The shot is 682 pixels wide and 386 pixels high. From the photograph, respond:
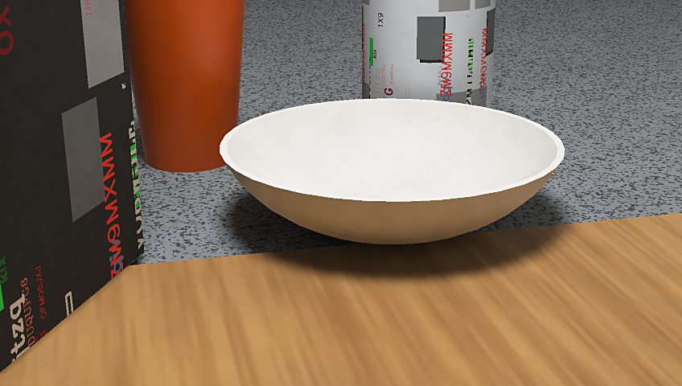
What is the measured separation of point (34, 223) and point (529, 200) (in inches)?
9.13

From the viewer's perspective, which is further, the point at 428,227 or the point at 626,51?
the point at 626,51

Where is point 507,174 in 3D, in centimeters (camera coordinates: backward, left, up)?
(-45.2, -7.4, 0.8)

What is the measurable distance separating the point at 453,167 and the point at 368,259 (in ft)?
0.312

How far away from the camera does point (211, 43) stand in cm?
48.4

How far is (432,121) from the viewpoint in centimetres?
49.2

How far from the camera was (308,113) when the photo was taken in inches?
19.17

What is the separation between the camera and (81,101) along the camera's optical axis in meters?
0.348

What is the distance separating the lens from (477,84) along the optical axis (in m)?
0.513

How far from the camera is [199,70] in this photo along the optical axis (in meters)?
0.486

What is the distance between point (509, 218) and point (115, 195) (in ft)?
0.566

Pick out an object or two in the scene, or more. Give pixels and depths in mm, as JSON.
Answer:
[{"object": "bowl", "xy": [392, 166], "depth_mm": 483}]

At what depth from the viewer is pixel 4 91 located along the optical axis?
1.002ft

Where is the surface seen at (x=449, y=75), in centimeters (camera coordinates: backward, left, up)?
(-50.3, -5.4, 5.8)

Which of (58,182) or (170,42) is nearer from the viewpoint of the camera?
(58,182)

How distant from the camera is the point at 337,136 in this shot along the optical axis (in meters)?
0.489

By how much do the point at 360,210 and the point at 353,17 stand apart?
1.856ft

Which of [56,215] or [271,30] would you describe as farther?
[271,30]
